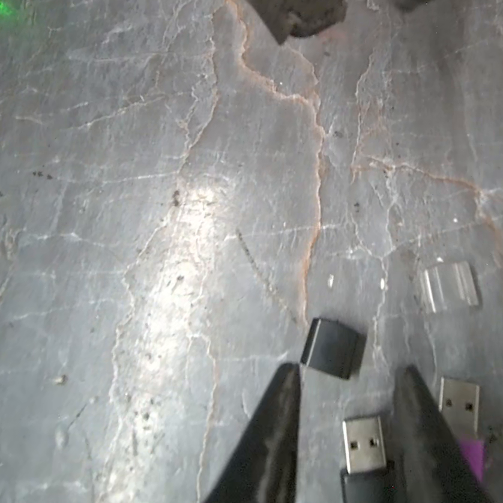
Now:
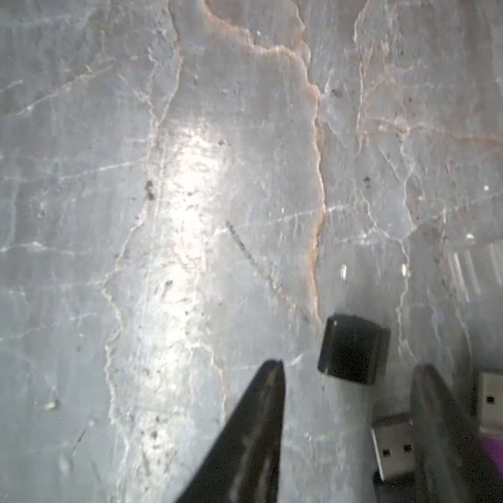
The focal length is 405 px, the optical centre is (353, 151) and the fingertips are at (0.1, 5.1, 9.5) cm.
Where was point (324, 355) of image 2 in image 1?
[306, 353]
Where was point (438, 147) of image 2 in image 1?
[417, 184]
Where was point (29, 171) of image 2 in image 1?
[78, 174]
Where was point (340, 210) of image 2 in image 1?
[332, 228]
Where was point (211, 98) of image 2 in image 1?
[237, 129]
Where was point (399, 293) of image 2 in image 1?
[376, 303]
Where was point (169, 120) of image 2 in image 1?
[200, 144]
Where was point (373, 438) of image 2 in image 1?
[344, 435]
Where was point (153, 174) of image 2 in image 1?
[181, 185]
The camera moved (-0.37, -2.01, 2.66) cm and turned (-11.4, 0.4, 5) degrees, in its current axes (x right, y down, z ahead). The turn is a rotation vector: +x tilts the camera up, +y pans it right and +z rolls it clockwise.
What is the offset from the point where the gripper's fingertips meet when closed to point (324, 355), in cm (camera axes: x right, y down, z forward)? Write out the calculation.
In image 1: (306, 353)
Lens distortion: small
Corrected for the turn = (306, 353) rotated by (11.4, -0.4, -5) degrees = (320, 264)
Shift in y = 264 − 355 = -91 px
Pixels from centre = 264 − 151 = 113 px
Depth = (focal length × move down − pixels from centre × move ahead) ÷ shift = (405 × (-2.01) − 113 × 2.66) ÷ (-91) = (-814.05 − 300.58) ÷ (-91) = -1114.63 ÷ (-91) = 12.2 cm
Right of the camera ≈ -0.9 cm
Down from the camera ≈ 5.8 cm
Offset = (right, down, depth) − fingertips = (-0.9, 5.8, 12.2) − (0.1, 5.1, 9.5) = (-1.0, 0.7, 2.7) cm
Between the fingers? no
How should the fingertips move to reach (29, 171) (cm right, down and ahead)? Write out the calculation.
In image 1: (78, 174)
Lens distortion: small
Corrected for the turn = (78, 174) rotated by (11.4, -0.4, -5) degrees = (73, 117)
Shift in y = 117 − 171 = -54 px
Pixels from centre = 117 − 151 = -34 px
Depth = (focal length × move down − pixels from centre × move ahead) ÷ shift = (405 × (-2.01) − (-34) × 2.66) ÷ (-54) = (-814.05 − (-90.44)) ÷ (-54) = -723.61 ÷ (-54) = 13.4 cm
Right of the camera = (x − centre x) × depth ÷ focal length = (29 − 353) × 13.4 ÷ 405 = -10.7 cm
Down from the camera = (y − centre y) × depth ÷ focal length = (171 − 151) × 13.4 ÷ 405 = 0.7 cm
Offset = (right, down, depth) − fingertips = (-10.7, 0.7, 13.4) − (0.1, 5.1, 9.5) = (-10.8, -4.4, 3.9) cm
Between the fingers? no
